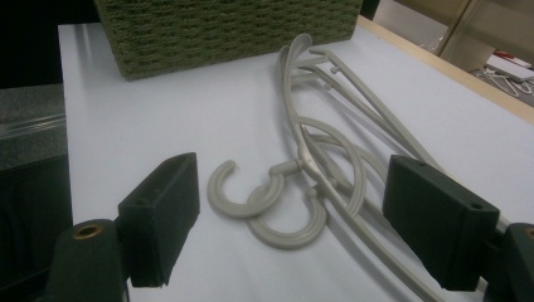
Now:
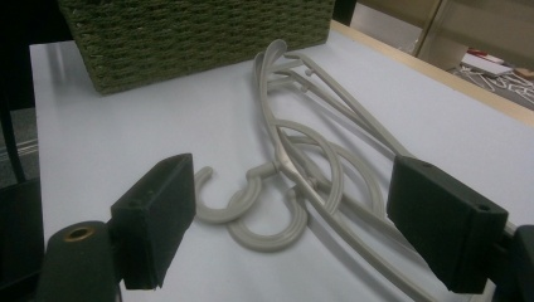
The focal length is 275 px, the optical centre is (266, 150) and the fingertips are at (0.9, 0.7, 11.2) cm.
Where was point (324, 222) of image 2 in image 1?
[344, 223]
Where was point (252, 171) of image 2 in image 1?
[275, 168]
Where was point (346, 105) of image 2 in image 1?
[371, 105]
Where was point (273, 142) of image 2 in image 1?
[297, 140]
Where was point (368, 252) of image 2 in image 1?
[385, 253]
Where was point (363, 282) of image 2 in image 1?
[379, 285]
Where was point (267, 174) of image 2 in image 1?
[290, 172]
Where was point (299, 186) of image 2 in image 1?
[320, 186]
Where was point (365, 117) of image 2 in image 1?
[390, 120]
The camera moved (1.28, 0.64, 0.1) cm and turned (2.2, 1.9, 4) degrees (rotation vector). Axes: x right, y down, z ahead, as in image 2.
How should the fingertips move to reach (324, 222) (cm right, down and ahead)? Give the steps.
Match in image 1: (344, 223)
Lens distortion: small
Corrected for the turn = (344, 223) rotated by (-2.2, -1.9, -4) degrees = (340, 228)
Shift in x = 340 - 324 = 16 px
Pixels from centre = 340 - 266 = 74 px
Depth = (focal length · move right - pixels from centre · move ahead) / shift = (275 · 1.28 - 74 · 0.1) / 16 = (352 - 7.4) / 16 = 344.6 / 16 = 21.5 cm
Right of the camera = (x - centre x) · depth / focal length = (324 - 266) · 21.5 / 275 = 4.5 cm
Down from the camera = (y - centre y) · depth / focal length = (222 - 150) · 21.5 / 275 = 5.6 cm
From the fingertips = (right, down, depth) - fingertips = (4.5, 5.6, 21.5) - (0.9, 0.7, 11.2) = (3.6, 4.9, 10.3) cm
Is that point where the fingertips would close? no
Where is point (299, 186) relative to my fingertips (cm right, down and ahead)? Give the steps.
Match in image 1: (320, 186)
Lens distortion: small
Corrected for the turn = (320, 186) rotated by (-2.2, -1.9, -4) degrees = (314, 193)
Shift in x = 314 - 299 = 15 px
Pixels from centre = 314 - 266 = 48 px
Depth = (focal length · move right - pixels from centre · move ahead) / shift = (275 · 1.28 - 48 · 0.1) / 15 = (352 - 4.8) / 15 = 347.2 / 15 = 23.1 cm
Right of the camera = (x - centre x) · depth / focal length = (299 - 266) · 23.1 / 275 = 2.8 cm
Down from the camera = (y - centre y) · depth / focal length = (186 - 150) · 23.1 / 275 = 3.0 cm
From the fingertips = (right, down, depth) - fingertips = (2.8, 3.0, 23.1) - (0.9, 0.7, 11.2) = (1.9, 2.3, 11.9) cm
Is that point where the fingertips would close? no
